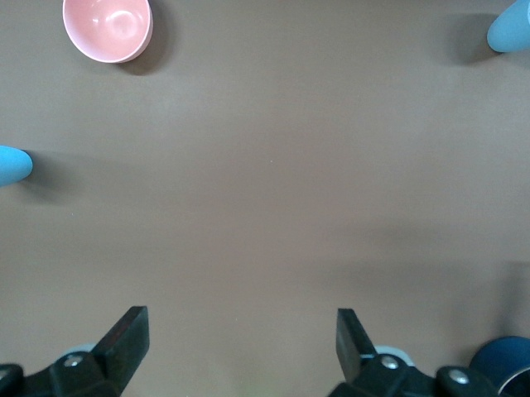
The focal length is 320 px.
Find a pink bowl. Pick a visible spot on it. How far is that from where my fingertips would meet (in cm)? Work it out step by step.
Where the fingertips would meet: at (245, 316), depth ≈ 16.4 cm
Pink bowl: at (111, 31), depth ≈ 52.7 cm
Forward = object depth - fingertip depth = 52.7 - 16.4 = 36.3 cm
Right of the fingertips ≈ -24.8 cm
Down from the fingertips ≈ -34.1 cm
Distance = √(forward² + right² + down²) = √(36.3² + (-24.8)² + (-34.1)²) = 55.6 cm
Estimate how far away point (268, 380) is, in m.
0.65
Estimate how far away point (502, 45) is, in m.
0.50
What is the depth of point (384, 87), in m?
0.54
